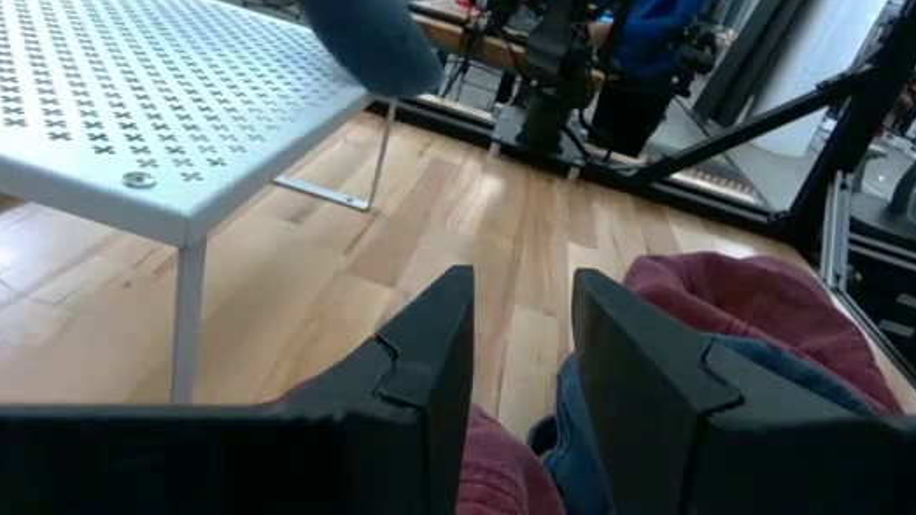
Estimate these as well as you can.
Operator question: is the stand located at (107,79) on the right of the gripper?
No.
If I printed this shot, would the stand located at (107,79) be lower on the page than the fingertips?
No.
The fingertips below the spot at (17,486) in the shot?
No.
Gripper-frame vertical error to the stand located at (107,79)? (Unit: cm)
It's 2.3 cm up.
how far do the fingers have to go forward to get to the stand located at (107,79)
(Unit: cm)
Roughly 15.8 cm ahead of the tips.
